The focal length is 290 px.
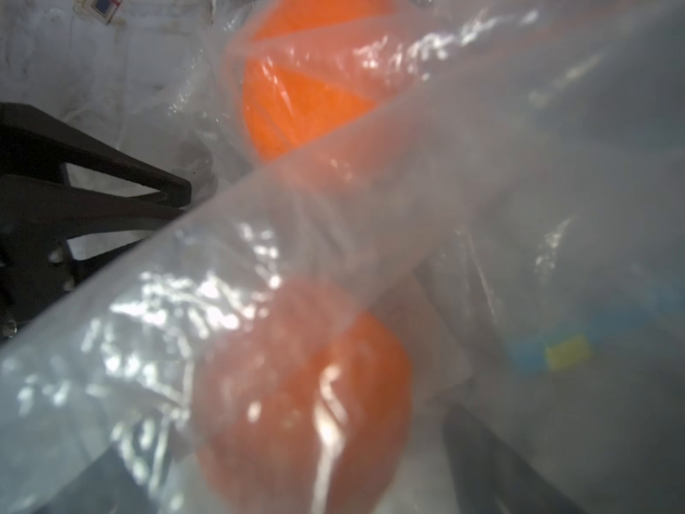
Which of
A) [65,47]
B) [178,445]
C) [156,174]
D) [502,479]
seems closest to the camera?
[502,479]

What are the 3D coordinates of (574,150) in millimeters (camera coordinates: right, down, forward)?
(88, -38, 122)

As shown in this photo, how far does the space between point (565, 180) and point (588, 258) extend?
2.9cm

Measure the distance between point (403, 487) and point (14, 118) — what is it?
0.732ft

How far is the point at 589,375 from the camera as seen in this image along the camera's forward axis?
0.120m

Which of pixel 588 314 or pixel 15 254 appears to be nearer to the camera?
pixel 15 254

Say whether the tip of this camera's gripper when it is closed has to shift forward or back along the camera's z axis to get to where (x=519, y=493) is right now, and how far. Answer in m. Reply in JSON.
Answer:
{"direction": "back", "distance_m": 0.025}

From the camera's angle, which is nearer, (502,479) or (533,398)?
(502,479)

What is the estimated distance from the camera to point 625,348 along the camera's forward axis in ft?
0.386

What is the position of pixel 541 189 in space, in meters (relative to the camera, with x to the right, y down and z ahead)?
(0.078, -0.025, 0.124)

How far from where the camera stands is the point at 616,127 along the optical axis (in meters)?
0.119

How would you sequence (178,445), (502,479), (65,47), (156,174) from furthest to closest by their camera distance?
(65,47) → (156,174) → (178,445) → (502,479)

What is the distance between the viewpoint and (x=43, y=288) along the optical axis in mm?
107

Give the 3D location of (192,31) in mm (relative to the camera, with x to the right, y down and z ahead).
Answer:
(-100, -139, 179)

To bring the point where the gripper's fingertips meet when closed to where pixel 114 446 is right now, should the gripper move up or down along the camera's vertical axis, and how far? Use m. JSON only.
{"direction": "down", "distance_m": 0.035}

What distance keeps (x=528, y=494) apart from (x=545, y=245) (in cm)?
8.6

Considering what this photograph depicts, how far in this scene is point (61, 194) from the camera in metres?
0.097

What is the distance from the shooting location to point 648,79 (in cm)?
11.7

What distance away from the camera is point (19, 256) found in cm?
9.2

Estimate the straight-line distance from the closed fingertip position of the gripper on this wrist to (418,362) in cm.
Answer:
6.0

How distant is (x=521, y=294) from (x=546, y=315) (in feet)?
0.036

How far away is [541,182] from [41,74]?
38.1cm

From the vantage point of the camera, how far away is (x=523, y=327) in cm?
12.6

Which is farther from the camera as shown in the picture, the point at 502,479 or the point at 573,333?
the point at 573,333

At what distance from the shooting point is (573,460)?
120 millimetres

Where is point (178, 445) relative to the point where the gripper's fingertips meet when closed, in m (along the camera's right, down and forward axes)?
(-0.057, 0.022, 0.016)
